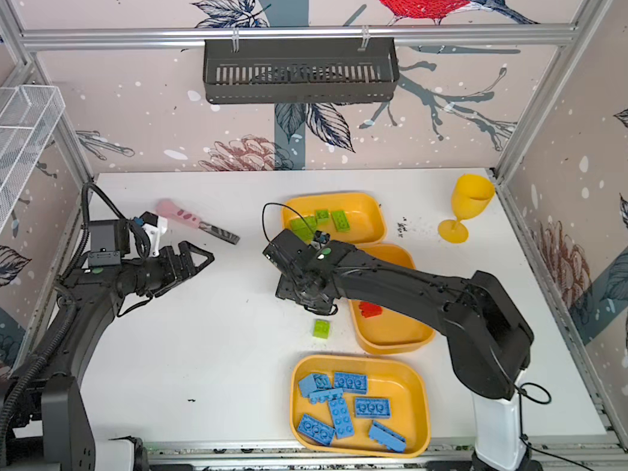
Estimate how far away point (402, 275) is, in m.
0.58
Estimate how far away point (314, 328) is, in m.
0.93
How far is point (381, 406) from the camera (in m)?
0.81
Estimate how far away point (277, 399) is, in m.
0.84
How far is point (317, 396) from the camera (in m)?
0.82
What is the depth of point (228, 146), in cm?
123.4
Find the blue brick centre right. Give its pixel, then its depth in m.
(367, 407), 0.813 m
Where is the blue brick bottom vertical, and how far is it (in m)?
(321, 396), 0.823 m
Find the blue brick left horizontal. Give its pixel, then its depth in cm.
(311, 427), 79.0 cm
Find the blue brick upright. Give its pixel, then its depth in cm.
(342, 425), 79.9 cm
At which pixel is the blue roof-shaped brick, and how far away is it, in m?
(309, 383), 0.831 m
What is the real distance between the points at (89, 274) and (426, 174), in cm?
96.9
